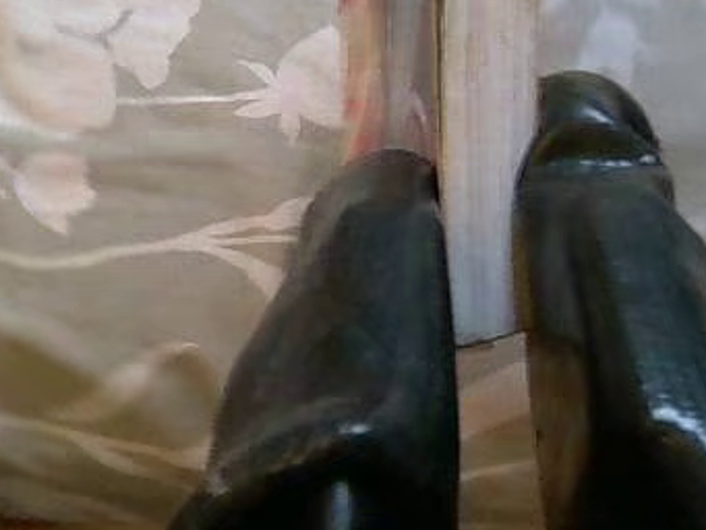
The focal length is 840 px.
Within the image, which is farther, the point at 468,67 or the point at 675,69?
the point at 675,69

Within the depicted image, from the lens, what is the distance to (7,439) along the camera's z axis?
33.4 centimetres

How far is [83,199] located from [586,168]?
0.823 feet

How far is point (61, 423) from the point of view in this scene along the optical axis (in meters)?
0.325

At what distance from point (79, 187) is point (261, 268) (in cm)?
7.0

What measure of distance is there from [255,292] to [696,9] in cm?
19.1

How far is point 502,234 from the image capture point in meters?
0.080

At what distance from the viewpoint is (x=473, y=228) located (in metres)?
0.079

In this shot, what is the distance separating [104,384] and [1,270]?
53 mm

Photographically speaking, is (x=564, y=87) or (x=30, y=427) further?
(x=30, y=427)

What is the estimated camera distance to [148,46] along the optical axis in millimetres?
307

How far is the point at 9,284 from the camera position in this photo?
30.8 centimetres

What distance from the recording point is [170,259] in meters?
0.294

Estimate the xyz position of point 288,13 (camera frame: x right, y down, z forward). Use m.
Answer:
(-0.023, -0.090, 0.301)

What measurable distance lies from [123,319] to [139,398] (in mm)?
32

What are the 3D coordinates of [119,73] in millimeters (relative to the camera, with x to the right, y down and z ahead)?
(-82, -68, 305)

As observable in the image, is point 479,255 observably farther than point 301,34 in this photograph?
No

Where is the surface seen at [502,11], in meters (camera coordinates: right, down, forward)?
(0.014, -0.023, 0.075)

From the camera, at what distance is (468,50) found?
76 millimetres

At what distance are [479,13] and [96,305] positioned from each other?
0.830 ft

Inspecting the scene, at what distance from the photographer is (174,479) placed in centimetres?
32.6
